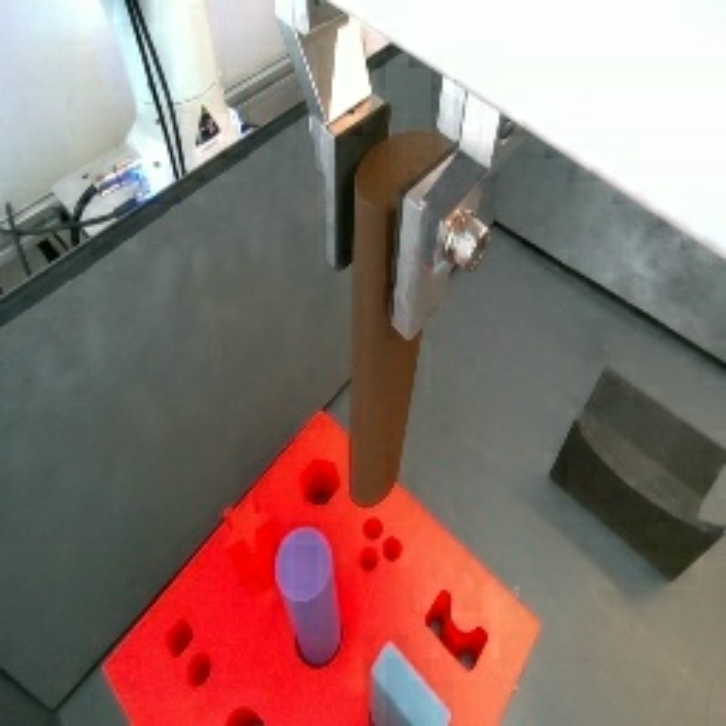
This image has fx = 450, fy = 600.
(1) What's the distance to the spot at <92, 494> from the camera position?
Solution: 36.5 cm.
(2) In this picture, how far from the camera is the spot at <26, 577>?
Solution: 34.2 cm.
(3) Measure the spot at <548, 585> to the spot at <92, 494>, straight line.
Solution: 39.6 cm.
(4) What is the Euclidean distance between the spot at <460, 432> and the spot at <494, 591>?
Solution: 15.1 cm.
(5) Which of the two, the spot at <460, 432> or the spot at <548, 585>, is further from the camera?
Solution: The spot at <460, 432>.
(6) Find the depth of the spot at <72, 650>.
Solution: 35.7 cm.
